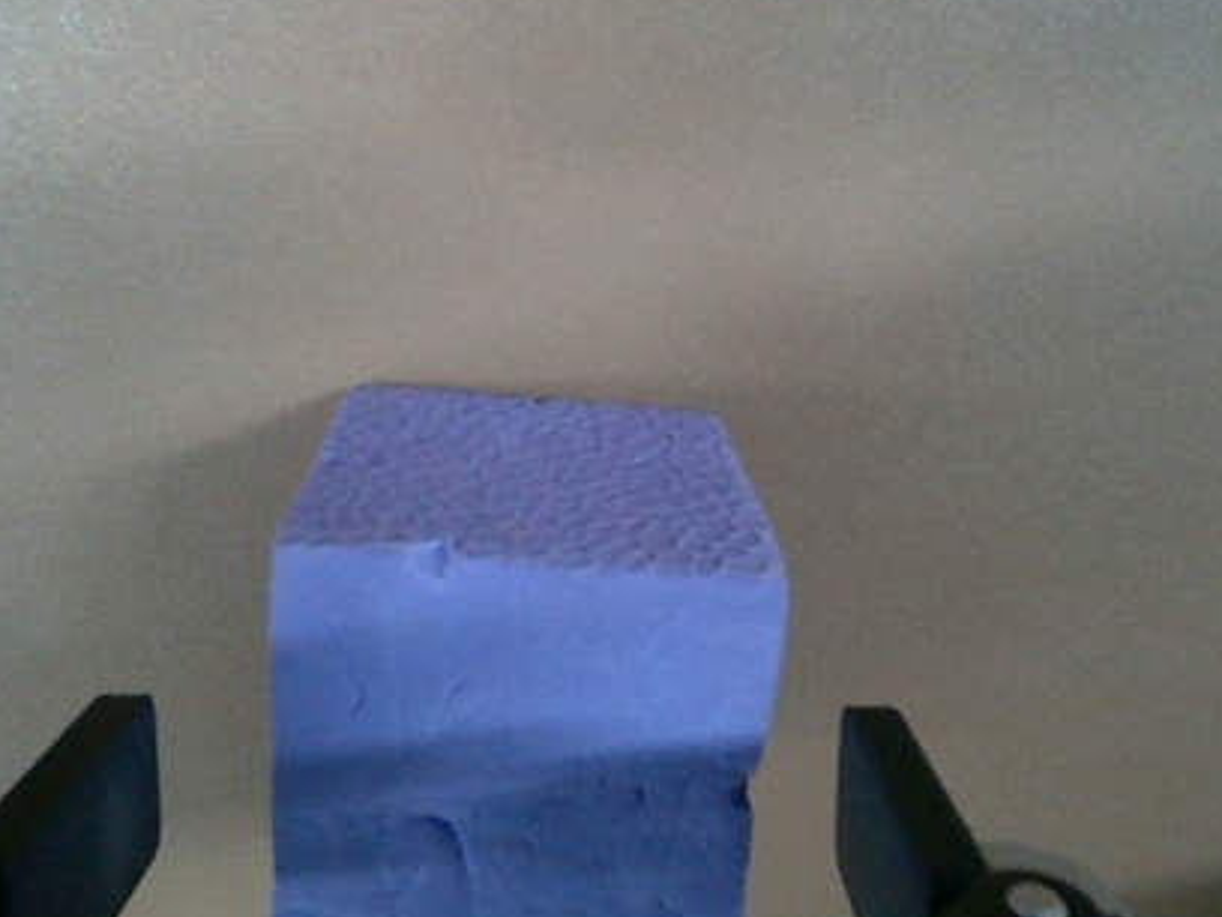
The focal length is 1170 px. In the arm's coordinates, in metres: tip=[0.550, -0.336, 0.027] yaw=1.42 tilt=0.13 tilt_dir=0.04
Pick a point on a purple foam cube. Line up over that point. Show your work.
Purple foam cube: pixel (528, 690)
Going straight down, the gripper lands at: (499, 766)
Gap right in the image ≈ 0.005 m
Gap up in the image ≈ 0.026 m
Image right, in the arm's axes = (cos(yaw), sin(yaw)) = (cos(1.42), sin(1.42)) = (0.150, 0.989)
Image up, in the arm's axes = (-sin(yaw), cos(yaw)) = (-0.989, 0.150)
Move = gap right × image right + gap up × image up = 0.005 × (0.150, 0.989) + 0.026 × (-0.989, 0.150) = (-0.025, 0.009) m
Goal = tip + move = (0.550, -0.336) + (-0.025, 0.009) = (0.525, -0.327) m
Distance to move = √((-0.025)² + 0.009²) = 0.027 m
Lined up before moving (within 0.02 m)? 0.027 ≥ 0.02, so no
